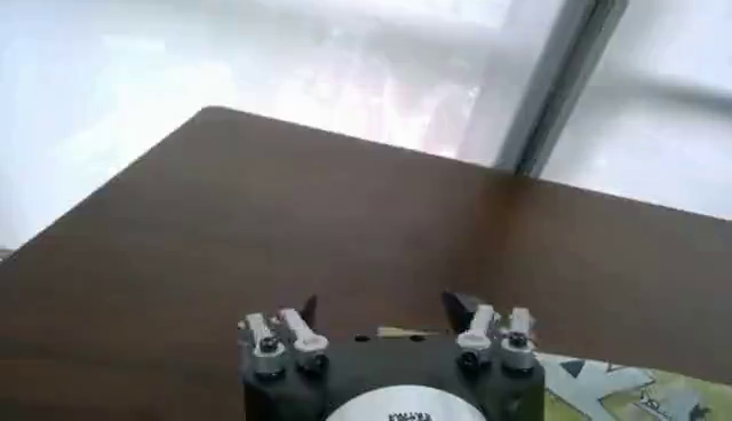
- Estimate depth: the printed shirt at (641, 395). Round it.
- Approximately 27 centimeters.
- Between the surface at (248, 132) and the surface at (470, 61), how much farther out is the latter? Round it.
- Around 14 centimeters deeper.
- Can you see whether the surface at (339, 126) or the surface at (475, 213) is farther from the camera?
- That's the surface at (339, 126).
- Could you estimate how far the surface at (700, 25) is from the camera? Round it.
- Looks like 60 centimeters.
- What's the camera depth reading for the surface at (609, 125)? Round it.
- Roughly 70 centimeters.
- What's the 3D distance the surface at (609, 125) to the printed shirt at (641, 395)? Round it.
- Roughly 59 centimeters in a straight line.
- how far away is the surface at (554, 229) from the camera in this shot
Round it.
- 44 centimeters, roughly.
